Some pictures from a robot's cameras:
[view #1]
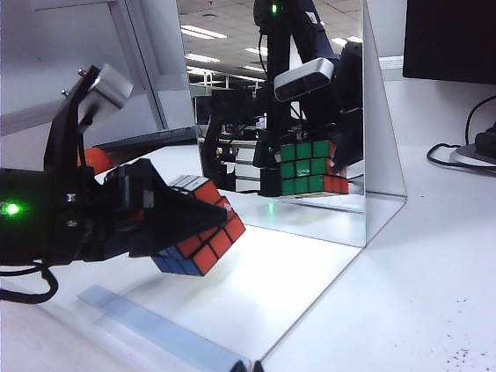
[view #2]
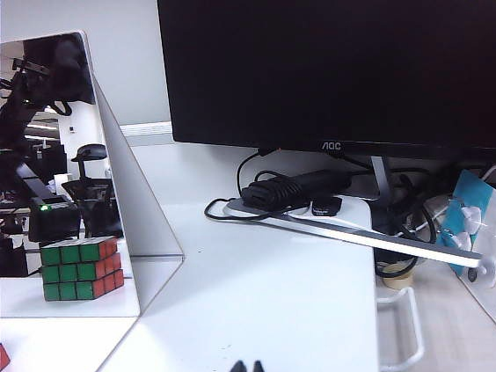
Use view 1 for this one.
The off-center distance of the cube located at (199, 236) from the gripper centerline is 61mm to the left.
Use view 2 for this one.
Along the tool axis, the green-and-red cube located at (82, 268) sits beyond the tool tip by 200mm.
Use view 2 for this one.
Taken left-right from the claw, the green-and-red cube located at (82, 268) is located 170mm to the left.
